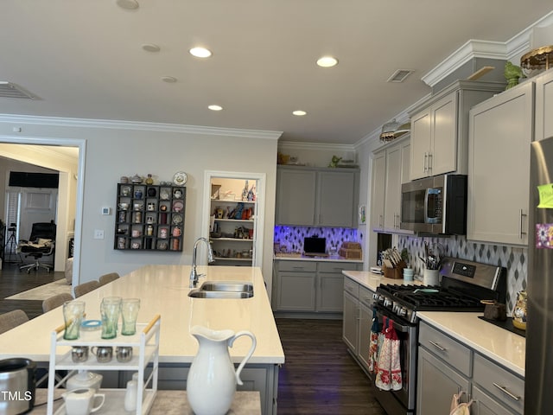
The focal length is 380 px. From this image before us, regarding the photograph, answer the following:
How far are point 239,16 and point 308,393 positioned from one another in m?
2.89

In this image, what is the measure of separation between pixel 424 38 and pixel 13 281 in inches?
323

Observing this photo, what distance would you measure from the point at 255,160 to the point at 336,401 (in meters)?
3.34

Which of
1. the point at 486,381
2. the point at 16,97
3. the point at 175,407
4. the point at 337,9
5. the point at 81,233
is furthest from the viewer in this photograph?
the point at 81,233

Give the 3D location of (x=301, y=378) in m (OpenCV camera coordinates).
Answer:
(0.23, 1.55, 3.44)

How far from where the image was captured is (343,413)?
284 cm

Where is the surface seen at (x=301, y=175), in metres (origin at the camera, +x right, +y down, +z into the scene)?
(0.39, -0.48, 5.80)

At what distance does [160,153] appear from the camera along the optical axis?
523cm

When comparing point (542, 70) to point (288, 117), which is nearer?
point (542, 70)

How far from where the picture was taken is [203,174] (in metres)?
5.30

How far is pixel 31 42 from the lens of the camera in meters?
2.84

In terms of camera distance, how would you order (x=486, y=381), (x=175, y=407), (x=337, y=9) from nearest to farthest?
(x=175, y=407)
(x=486, y=381)
(x=337, y=9)

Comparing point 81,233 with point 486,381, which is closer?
point 486,381

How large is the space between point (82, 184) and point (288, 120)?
9.46 feet

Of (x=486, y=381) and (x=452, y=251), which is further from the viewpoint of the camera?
(x=452, y=251)

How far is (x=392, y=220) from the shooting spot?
3.82 meters

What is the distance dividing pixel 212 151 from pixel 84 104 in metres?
1.69

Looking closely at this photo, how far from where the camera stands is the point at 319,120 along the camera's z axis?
4680 mm

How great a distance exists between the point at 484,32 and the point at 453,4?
470 millimetres

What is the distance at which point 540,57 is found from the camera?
6.70ft

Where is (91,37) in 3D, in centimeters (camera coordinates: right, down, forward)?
(-133, -122, 272)

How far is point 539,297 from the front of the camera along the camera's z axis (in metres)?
1.32

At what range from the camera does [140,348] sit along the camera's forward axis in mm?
1139
